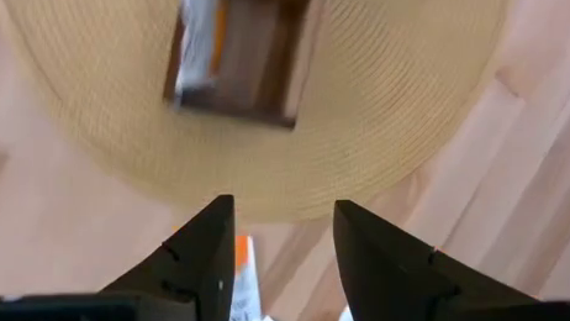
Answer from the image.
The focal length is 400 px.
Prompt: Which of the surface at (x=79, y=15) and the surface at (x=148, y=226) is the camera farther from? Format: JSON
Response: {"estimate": "surface at (x=148, y=226)"}

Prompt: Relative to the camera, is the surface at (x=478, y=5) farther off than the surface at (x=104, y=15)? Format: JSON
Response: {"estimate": true}

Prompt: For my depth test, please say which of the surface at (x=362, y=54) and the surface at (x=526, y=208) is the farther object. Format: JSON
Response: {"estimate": "surface at (x=526, y=208)"}

